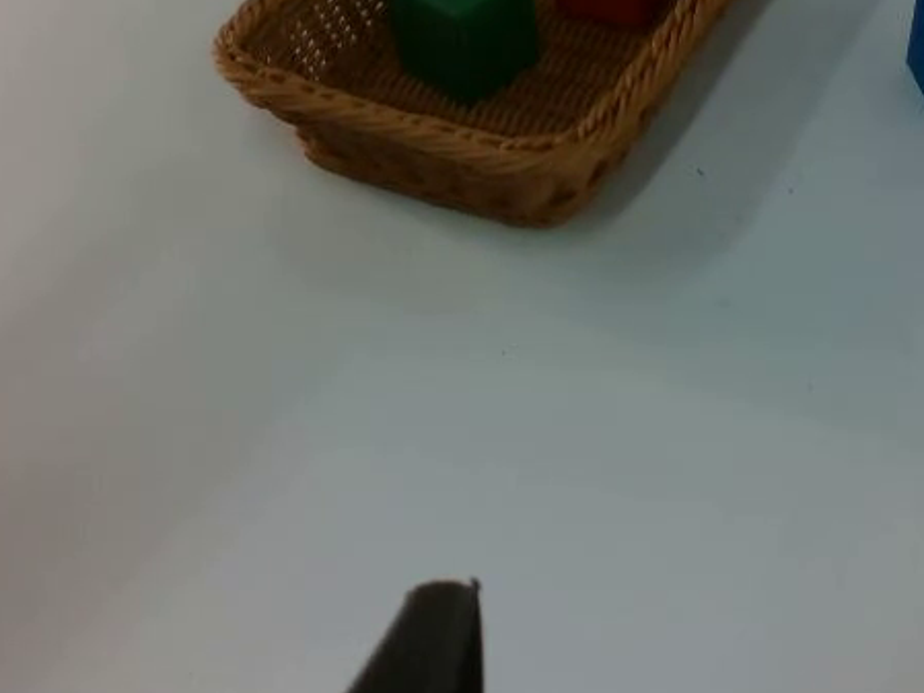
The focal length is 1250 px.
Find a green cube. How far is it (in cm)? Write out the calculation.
Pixel: (464, 1)
Opposite edges: (393, 30), (534, 12)
Size in pixels = √((534 − 393)² + (30 − 12)²) = 142 px
Real size ≈ 6.6 cm
Distance from the camera = focal length × real size ÷ size in pixels = 1250 × 6.6 ÷ 142 = 58.1 cm
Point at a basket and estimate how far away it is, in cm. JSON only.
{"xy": [519, 159], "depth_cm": 48.1}
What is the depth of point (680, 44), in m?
0.524
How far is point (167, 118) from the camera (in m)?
0.622
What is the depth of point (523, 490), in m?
0.460
